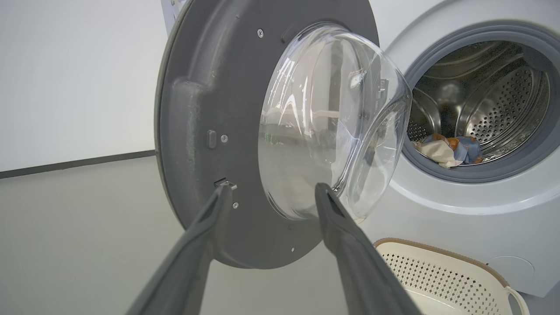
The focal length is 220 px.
Please report the distance between the lens and the dark skirting strip located at (x=75, y=164). Round it.
Answer: roughly 120 cm
Please report the distance between the lens and the white wall located at (x=66, y=66). Round it.
Answer: roughly 102 cm
Please report the distance between the lens and the point at (x=111, y=209). Round it.
Answer: roughly 86 cm
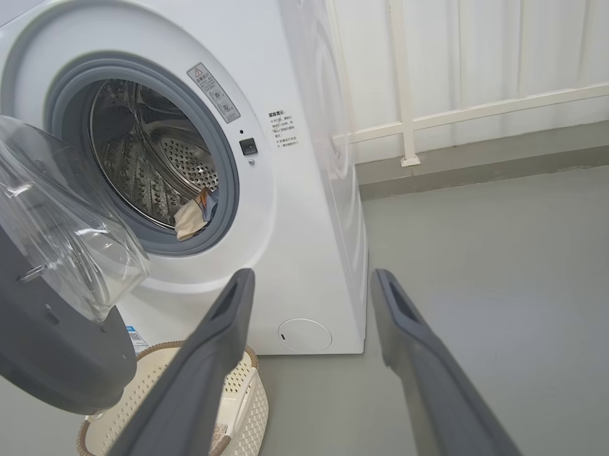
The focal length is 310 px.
Please report the distance between the lens and the clothes located at (x=195, y=212). Round it.
Answer: roughly 61 cm
Please report the distance between the lens and the point at (x=23, y=42). Round it.
Answer: roughly 39 cm
Please report the distance between the lens and the white railing located at (x=469, y=113). Round it.
Answer: roughly 105 cm
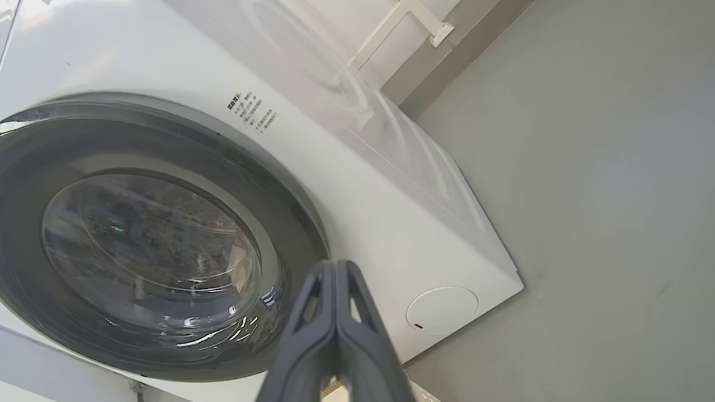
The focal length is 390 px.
Please report the distance between the lens and the door located at (x=0, y=242). Round it.
Answer: roughly 42 cm
Please report the distance between the lens and the point at (x=156, y=307). Round it.
Answer: roughly 56 cm
Please report the distance between the lens and the point at (x=207, y=123). Round it.
Answer: roughly 36 cm
